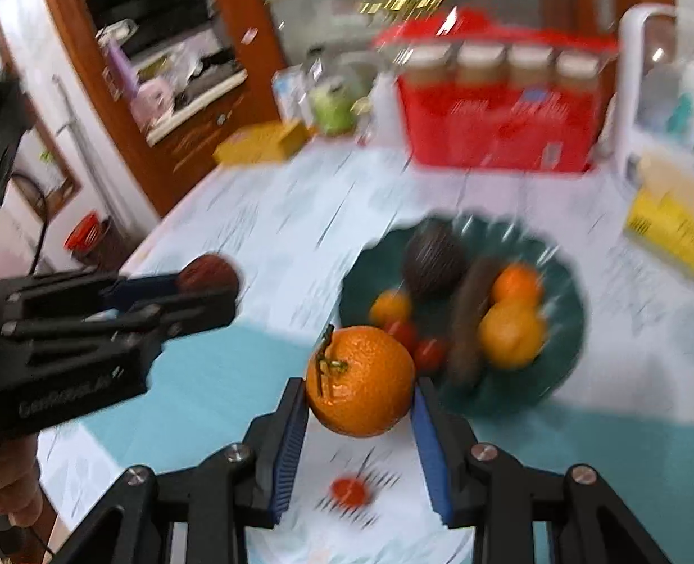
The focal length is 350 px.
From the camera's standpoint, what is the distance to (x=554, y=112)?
344 mm

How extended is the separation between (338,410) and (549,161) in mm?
476

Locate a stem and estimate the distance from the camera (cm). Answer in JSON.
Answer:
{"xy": [336, 366], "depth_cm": 10.5}

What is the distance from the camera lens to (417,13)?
1.536ft

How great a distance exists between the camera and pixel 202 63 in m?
1.54

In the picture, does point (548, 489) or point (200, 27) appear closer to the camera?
point (548, 489)

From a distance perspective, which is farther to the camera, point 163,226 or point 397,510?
point 163,226

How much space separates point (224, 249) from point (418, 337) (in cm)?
31.9

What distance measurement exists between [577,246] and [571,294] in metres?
0.10

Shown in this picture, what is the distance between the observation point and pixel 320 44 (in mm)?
591

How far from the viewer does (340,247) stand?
1.383 ft

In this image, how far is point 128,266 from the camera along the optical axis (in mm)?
543

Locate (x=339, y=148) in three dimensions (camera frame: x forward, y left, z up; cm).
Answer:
(61.1, 1.6, 25.0)

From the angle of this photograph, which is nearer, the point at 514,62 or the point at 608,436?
the point at 608,436

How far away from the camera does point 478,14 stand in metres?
0.31

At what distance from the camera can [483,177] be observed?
0.46 metres

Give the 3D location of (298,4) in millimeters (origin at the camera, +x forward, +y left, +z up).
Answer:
(529, 105, 569)

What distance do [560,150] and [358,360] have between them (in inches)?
18.06

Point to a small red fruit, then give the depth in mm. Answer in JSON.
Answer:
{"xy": [349, 491], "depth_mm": 216}
